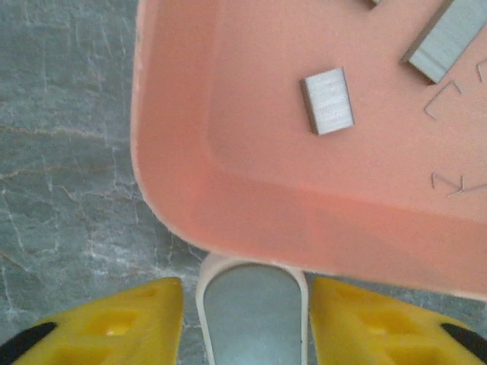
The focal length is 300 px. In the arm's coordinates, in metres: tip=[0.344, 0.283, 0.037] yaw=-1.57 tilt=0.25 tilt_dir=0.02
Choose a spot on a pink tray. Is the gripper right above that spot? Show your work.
Pink tray: pixel (252, 152)
Where the gripper would land: (247, 264)
Offset right in the picture ~ 0.001 m
Offset up in the picture ~ 0.042 m
Picture right, in the arm's axes = (cos(yaw), sin(yaw)) = (cos(-1.57), sin(-1.57)) = (0.001, -1.000)
Picture up, in the arm's axes = (-sin(yaw), cos(yaw)) = (1.000, 0.001)
Move = offset right * picture right + offset up * picture up = 0.001 * (0.001, -1.000) + 0.042 * (1.000, 0.001) = (0.042, -0.001) m
New position = tip + move = (0.344, 0.283) + (0.042, -0.001) = (0.386, 0.282) m
Length of the move = sqrt(0.042**2 + (-0.001)**2) = 0.042 m
Lined up (within 0.02 m)? 0.042 >= 0.02, so no
